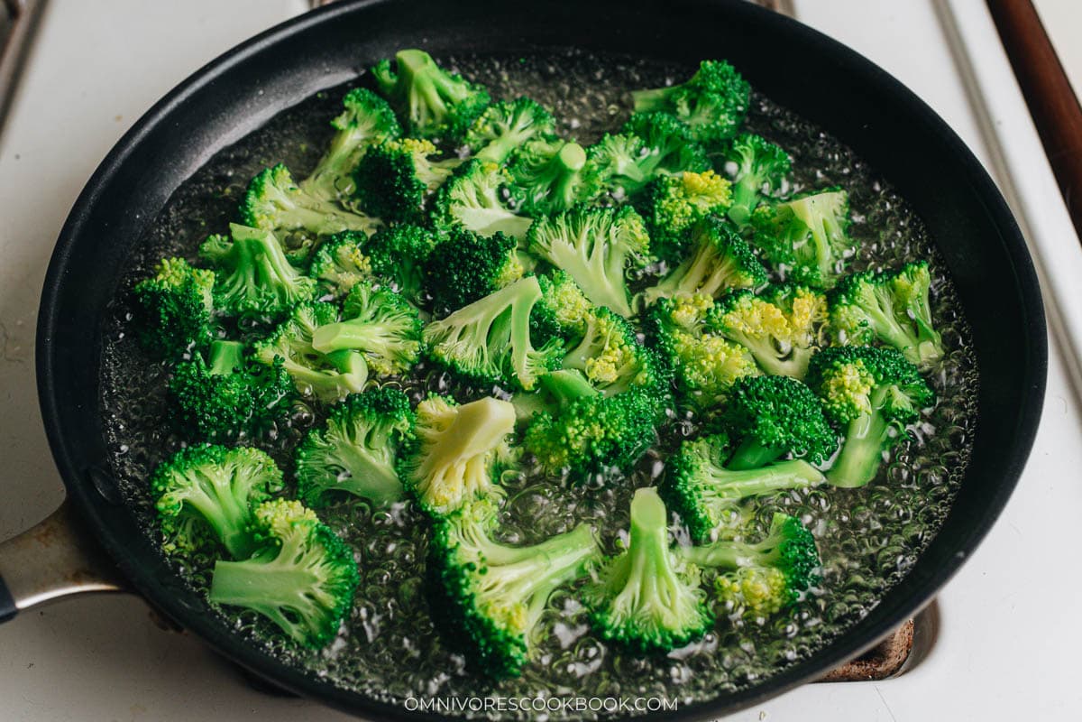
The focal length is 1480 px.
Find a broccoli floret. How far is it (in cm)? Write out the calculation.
Position in the image: (499, 586)
Opposite edges: (454, 644), (580, 525)
Size in pixels = √((580 - 454)² + (644 - 525)²) = 173 px
Physical size ≈ 5.0 cm
Depth = focal length × physical size / size in pixels = 1480 × 5.0 / 173 = 42.8 cm
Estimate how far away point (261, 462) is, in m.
0.458
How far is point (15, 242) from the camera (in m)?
0.545
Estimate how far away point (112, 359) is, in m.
0.489
